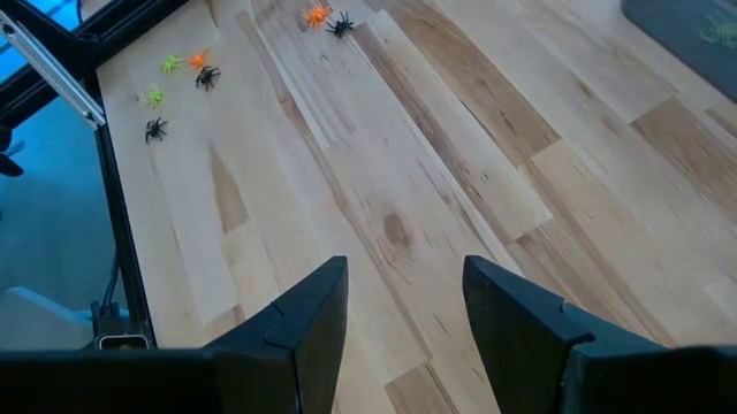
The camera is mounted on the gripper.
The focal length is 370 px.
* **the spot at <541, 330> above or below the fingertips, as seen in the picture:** below
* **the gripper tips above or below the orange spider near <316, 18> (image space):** below
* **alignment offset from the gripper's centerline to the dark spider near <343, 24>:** left: 4.6 cm, up: 10.0 cm
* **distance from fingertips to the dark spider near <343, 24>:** 37.2 cm
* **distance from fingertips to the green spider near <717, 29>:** 33.9 cm
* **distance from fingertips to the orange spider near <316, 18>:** 39.8 cm
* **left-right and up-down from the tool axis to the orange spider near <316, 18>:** left: 7.8 cm, up: 10.8 cm
